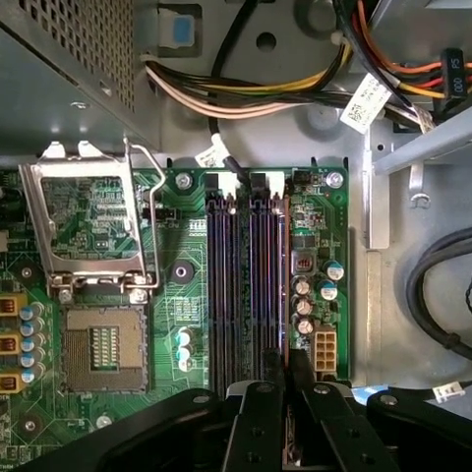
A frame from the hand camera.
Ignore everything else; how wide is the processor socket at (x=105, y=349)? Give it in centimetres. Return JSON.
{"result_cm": 4.0}

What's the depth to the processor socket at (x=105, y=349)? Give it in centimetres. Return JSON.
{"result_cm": 18.6}

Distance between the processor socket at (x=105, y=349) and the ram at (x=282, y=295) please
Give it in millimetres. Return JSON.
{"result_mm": 89}

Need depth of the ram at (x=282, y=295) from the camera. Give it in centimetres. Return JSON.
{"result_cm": 17.7}

